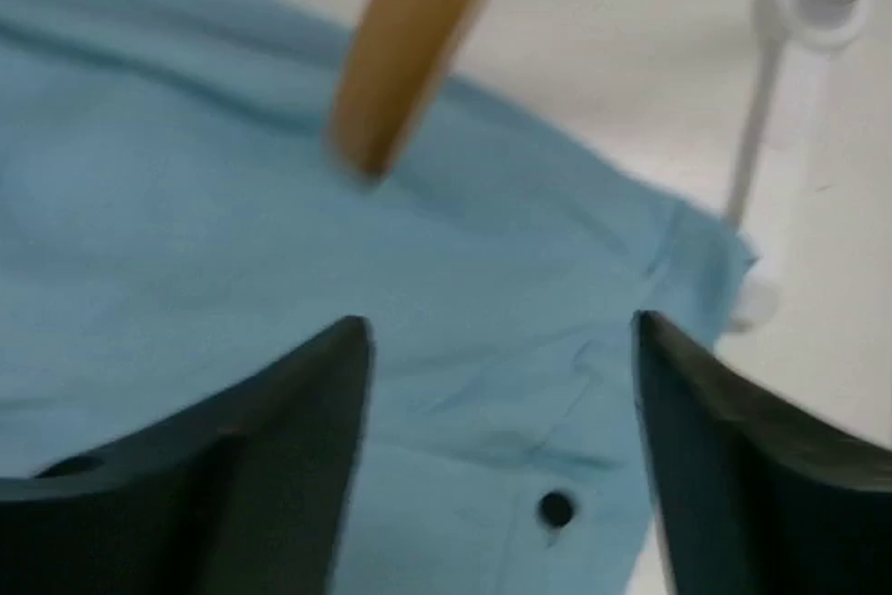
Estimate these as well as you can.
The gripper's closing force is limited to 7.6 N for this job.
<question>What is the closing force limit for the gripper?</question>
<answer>7.6 N</answer>
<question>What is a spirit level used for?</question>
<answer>It is used to check whether a surface is level or upright.</answer>
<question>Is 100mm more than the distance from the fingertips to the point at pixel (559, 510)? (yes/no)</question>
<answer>No</answer>
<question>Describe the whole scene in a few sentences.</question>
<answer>A piece of blue fabric with some wrinkles lies across a pale surface, with a small dark round spot near its lower part. Two dark gripper fingers reach in from the bottom corners, and a blurry tan or brown object comes in from the top. At the upper right there is a whitish and grey fixture on the pale surface.</answer>
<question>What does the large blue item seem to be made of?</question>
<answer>Cloth</answer>
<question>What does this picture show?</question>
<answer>A blurry close view of blue fabric on a pale surface, with two dark gripper fingers at the bottom and a tan object poking in from the top.</answer>
